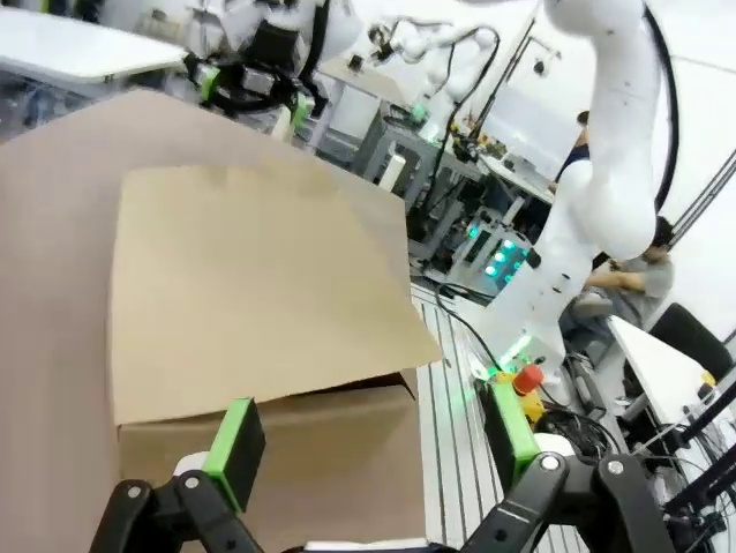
Q1. Please compute the straight-line distance between the spot at pixel x=211, y=527 and the spot at pixel x=638, y=218. [centimeters] Format: JSON
A1. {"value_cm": 62.4}

Q2. Please compute the straight-line distance between the spot at pixel x=62, y=498 and the spot at pixel x=384, y=536. [centimeters] Format: JSON
A2. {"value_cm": 21.8}

Q3. Please compute the straight-line distance between the spot at pixel x=59, y=178 and the spot at pixel x=70, y=114. [centimeters] Format: JSON
A3. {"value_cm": 21.1}

Q4. How far does the spot at pixel x=384, y=536 lie from the point of view of this shot, in centimeters? Format: JSON
A4. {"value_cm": 25.9}

Q5. i need the depth for the spot at pixel x=62, y=498
[centimeters] Format: JSON
A5. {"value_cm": 17.5}

Q6. What's the depth to the spot at pixel x=211, y=527, in centimeters? Format: JSON
A6. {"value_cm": 8.0}

Q7. Please tell me the depth of the spot at pixel x=70, y=114 as seen from the camera. [centimeters] Format: JSON
A7. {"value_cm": 50.7}

Q8. Report the depth value at the spot at pixel x=59, y=178. [centimeters] Format: JSON
A8. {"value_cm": 38.8}

